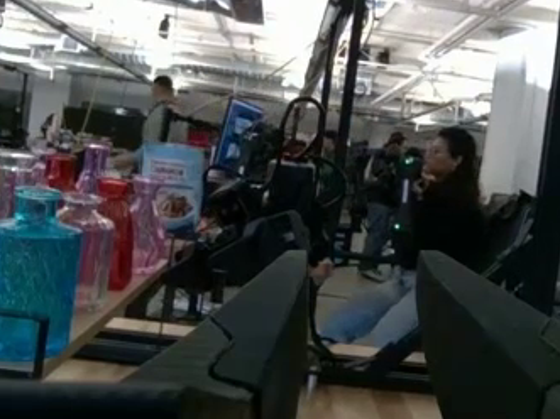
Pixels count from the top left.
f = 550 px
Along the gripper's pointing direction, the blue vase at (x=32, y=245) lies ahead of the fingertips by 0.21 m.
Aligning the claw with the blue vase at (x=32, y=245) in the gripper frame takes 0.19 m left and 0.10 m down.
